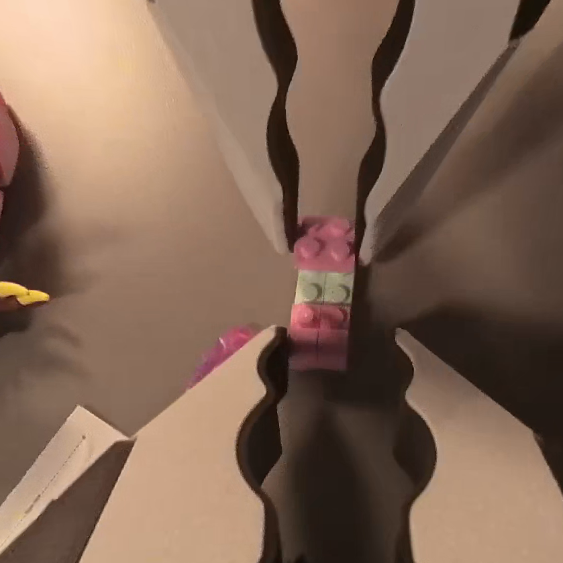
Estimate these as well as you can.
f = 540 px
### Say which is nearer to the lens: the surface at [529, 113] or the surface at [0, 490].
The surface at [0, 490], I think.

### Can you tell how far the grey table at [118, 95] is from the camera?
The depth is 0.198 m.

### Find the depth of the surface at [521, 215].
Estimated at 0.164 m.

